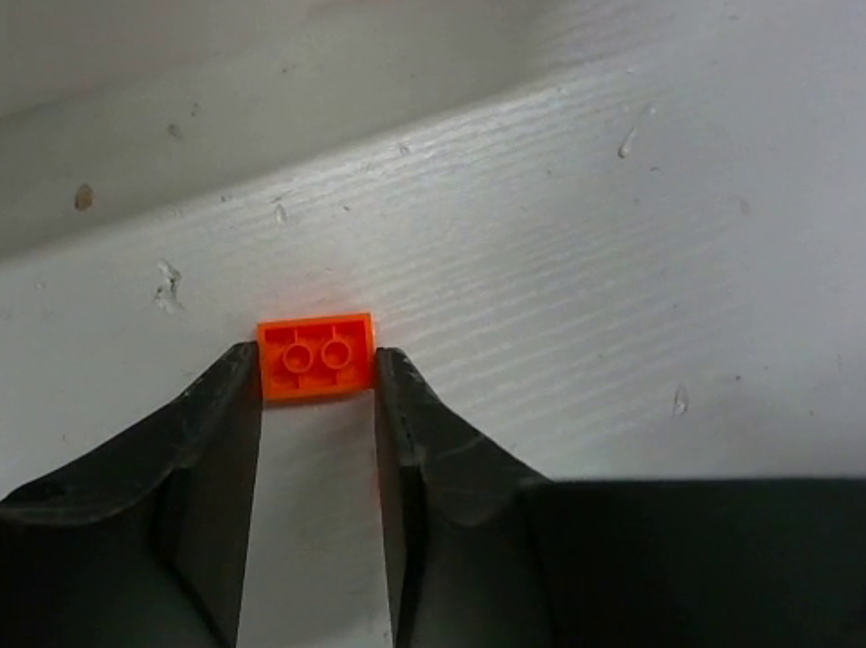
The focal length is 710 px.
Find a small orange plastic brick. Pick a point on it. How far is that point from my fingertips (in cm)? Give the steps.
Where the fingertips would meet: pixel (329, 362), depth ≈ 14.9 cm
Small orange plastic brick: pixel (315, 359), depth ≈ 14.9 cm
Ahead = object depth - fingertip depth = 14.9 - 14.9 = 0.0 cm
Right of the fingertips ≈ -0.3 cm
Down from the fingertips ≈ -0.1 cm
Straight-line distance = sqrt(ahead^2 + right^2 + down^2) = sqrt(0.0^2 + (-0.3)^2 + (-0.1)^2) = 0.3 cm
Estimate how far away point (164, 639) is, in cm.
6.8
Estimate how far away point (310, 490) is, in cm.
15.4
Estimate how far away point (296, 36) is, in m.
0.160
